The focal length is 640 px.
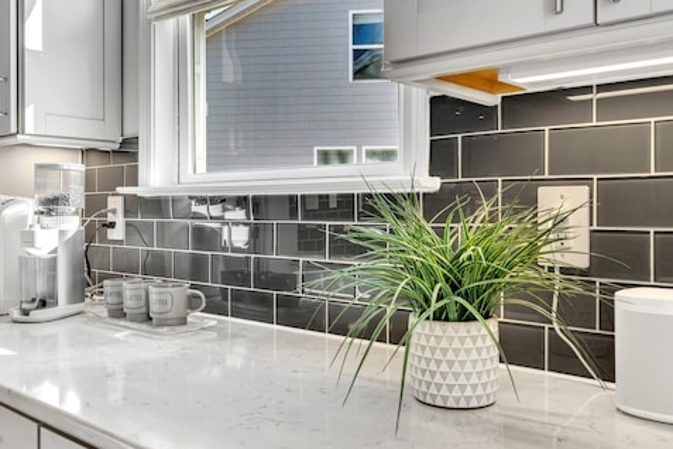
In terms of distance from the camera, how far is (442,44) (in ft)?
3.26

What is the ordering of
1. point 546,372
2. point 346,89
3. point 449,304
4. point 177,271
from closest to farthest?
point 449,304 → point 546,372 → point 346,89 → point 177,271

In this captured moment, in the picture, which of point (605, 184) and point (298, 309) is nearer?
point (605, 184)

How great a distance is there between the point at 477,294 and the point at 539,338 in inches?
10.8

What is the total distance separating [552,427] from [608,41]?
1.79 feet

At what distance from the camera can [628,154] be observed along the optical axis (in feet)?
3.66

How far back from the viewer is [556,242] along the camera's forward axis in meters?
1.14

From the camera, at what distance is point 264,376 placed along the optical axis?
1.23 m

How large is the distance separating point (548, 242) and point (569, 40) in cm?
33

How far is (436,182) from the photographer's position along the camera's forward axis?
1.38 m

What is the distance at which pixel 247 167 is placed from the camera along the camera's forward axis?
6.23 ft

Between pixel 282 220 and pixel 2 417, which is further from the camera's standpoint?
pixel 282 220

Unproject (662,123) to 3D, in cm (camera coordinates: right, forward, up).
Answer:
(55, 108, 17)

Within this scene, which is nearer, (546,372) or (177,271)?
(546,372)

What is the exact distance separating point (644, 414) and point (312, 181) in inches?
35.5

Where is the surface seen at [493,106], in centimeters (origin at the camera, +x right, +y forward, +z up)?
(31, 129, 24)

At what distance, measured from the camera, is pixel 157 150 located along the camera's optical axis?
206cm

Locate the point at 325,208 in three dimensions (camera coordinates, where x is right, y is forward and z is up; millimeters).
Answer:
(-28, 1602, 40)

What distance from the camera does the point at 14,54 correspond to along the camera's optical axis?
6.63 feet

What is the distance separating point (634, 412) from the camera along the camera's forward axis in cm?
98

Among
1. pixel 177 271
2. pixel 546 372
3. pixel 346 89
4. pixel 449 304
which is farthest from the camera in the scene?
pixel 177 271

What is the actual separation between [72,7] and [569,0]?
1739mm

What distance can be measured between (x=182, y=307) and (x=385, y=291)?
795mm
